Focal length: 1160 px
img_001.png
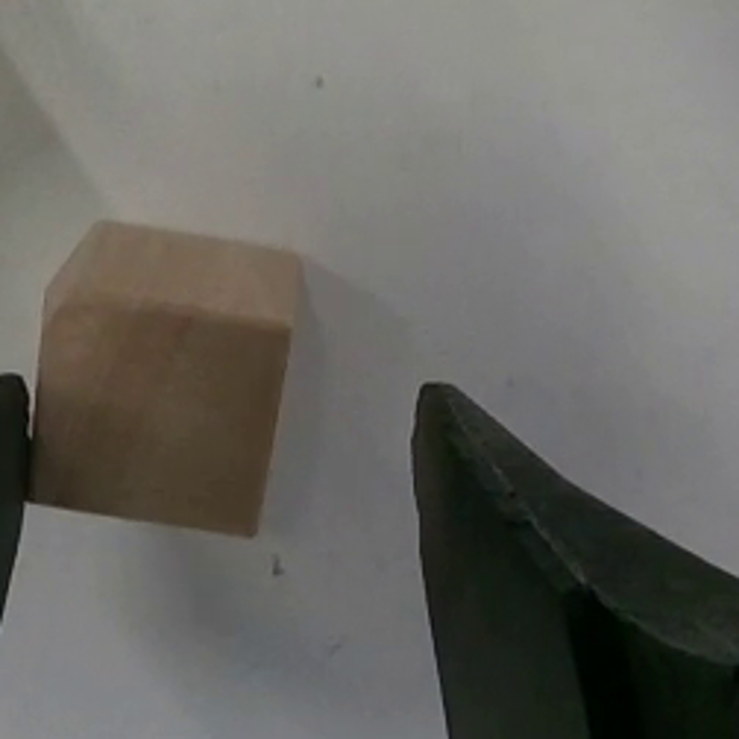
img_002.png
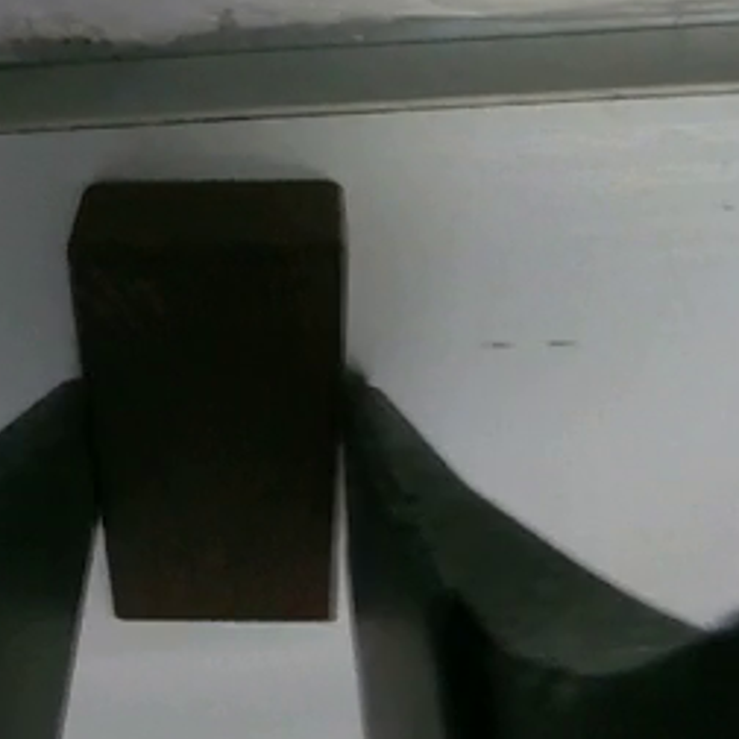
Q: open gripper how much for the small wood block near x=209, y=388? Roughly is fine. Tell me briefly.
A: Best guess: 3 centimetres.
